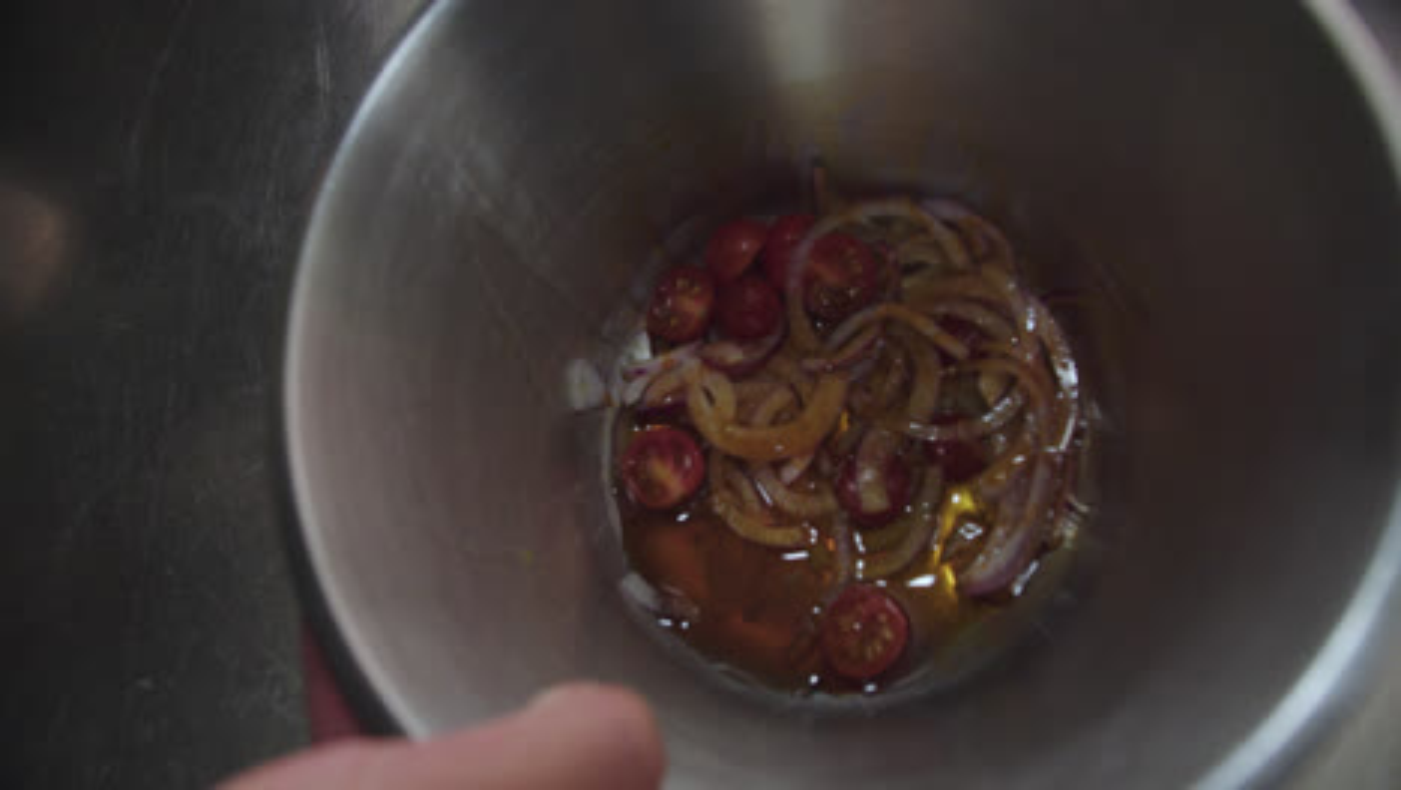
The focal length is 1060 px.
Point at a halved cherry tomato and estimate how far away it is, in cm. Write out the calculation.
Position in the image: (863, 632)
Edge pixels: (851, 677), (878, 588)
Span in the image = sqrt((878 - 851)^2 + (677 - 588)^2) = 93 px
Physical span: about 2.5 cm
Depth = focal length * physical span / span in the image = 1060 * 2.5 / 93 = 28.5 cm
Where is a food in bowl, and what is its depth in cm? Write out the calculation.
Position in the image: (845, 444)
Edge pixels: (725, 665), (971, 210)
Span in the image = sqrt((971 - 725)^2 + (665 - 210)^2) = 517 px
Physical span: about 15.1 cm
Depth = focal length * physical span / span in the image = 1060 * 15.1 / 517 = 31.0 cm
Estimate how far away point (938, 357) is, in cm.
31.5
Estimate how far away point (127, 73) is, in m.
0.337
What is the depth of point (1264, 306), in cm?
24.7
